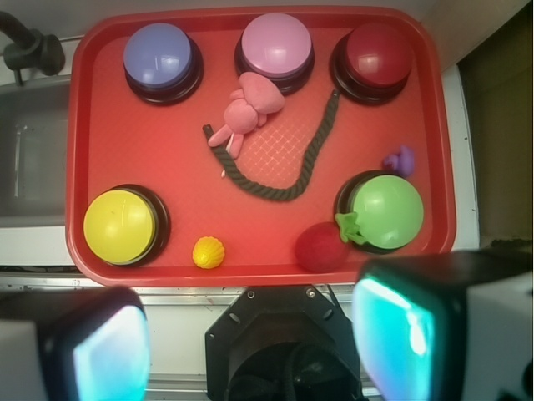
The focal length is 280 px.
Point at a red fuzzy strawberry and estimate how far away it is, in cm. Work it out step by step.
Pixel: (321, 246)
Edges: (308, 229), (332, 271)
Apparent size = √((332 - 308)² + (271 - 229)²) = 48 px
Actual size ≈ 4.5 cm
Distance from the camera = focal length · actual size / apparent size = 280 · 4.5 / 48 = 26.2 cm
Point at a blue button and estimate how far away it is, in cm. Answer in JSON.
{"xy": [159, 53], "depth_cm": 26.4}
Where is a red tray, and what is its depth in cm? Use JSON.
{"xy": [250, 262], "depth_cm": 28.5}
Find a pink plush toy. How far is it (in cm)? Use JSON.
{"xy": [247, 114], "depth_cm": 26.9}
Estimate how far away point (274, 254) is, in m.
0.29
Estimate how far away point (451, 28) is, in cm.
26.2
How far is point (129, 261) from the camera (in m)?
0.26
